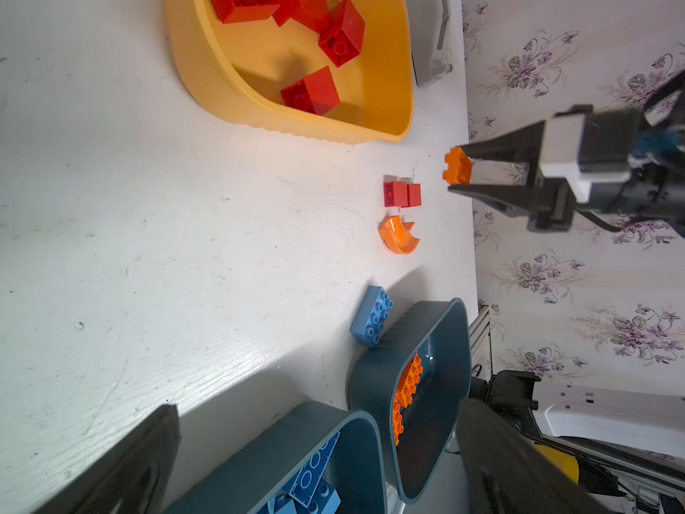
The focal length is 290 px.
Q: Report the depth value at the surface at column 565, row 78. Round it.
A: The z-distance from the camera to the surface at column 565, row 78 is 63 cm.
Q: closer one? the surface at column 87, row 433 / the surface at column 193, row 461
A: Checking the surface at column 87, row 433 against the surface at column 193, row 461, the one with less depth is the surface at column 87, row 433.
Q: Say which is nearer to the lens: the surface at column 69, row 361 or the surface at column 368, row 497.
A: Between the surface at column 69, row 361 and the surface at column 368, row 497, the one closer to the camera is the surface at column 69, row 361.
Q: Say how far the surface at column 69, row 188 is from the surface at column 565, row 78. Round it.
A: From the surface at column 69, row 188 to the surface at column 565, row 78 it is 84 cm.
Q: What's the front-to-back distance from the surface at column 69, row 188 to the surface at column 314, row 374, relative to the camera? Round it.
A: Compared with the surface at column 69, row 188, the surface at column 314, row 374 is farther from the lens by 15 cm.
